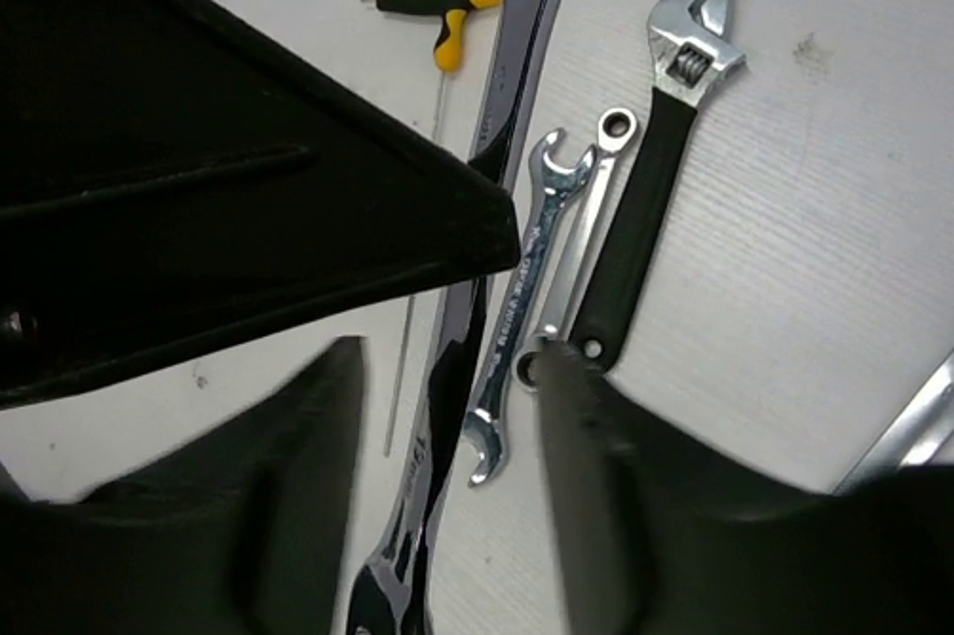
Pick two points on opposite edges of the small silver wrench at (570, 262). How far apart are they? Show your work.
True size ≈ 13.7 cm
Endpoints: (527, 387), (624, 109)
Size in pixels = √((624 − 527)² + (387 − 109)²) = 294 px
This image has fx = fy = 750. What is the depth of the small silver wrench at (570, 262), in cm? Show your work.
Distance from the camera = focal length × true size / size in pixels = 750 × 13.7 / 294 = 34.9 cm
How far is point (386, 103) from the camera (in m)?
0.414
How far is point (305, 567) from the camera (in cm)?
8.9
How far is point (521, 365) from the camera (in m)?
0.345
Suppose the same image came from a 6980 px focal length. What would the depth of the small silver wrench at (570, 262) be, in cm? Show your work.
Distance from the camera = focal length × true size / size in pixels = 6980 × 13.7 / 294 = 325.3 cm
